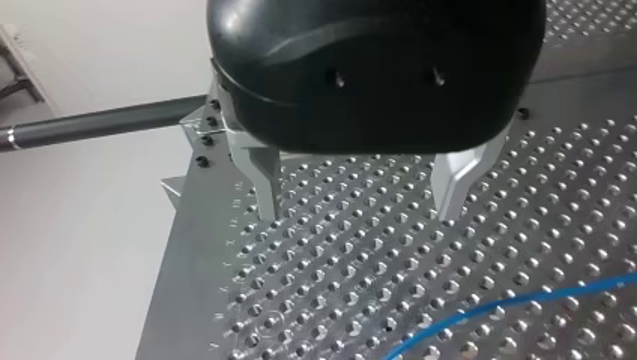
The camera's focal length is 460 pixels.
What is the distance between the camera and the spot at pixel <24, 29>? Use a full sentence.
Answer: The range from the camera to the spot at pixel <24, 29> is 154.8 centimeters.
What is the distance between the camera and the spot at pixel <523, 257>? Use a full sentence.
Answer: The range from the camera to the spot at pixel <523, 257> is 27.9 centimeters.
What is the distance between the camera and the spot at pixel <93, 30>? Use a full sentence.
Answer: The range from the camera to the spot at pixel <93, 30> is 157.6 centimeters.
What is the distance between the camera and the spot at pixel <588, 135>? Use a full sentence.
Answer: The range from the camera to the spot at pixel <588, 135> is 34.5 centimeters.
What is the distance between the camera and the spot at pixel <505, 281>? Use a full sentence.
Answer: The range from the camera to the spot at pixel <505, 281> is 26.9 centimeters.
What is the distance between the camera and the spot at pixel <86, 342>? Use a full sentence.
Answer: The range from the camera to the spot at pixel <86, 342> is 112.4 centimeters.
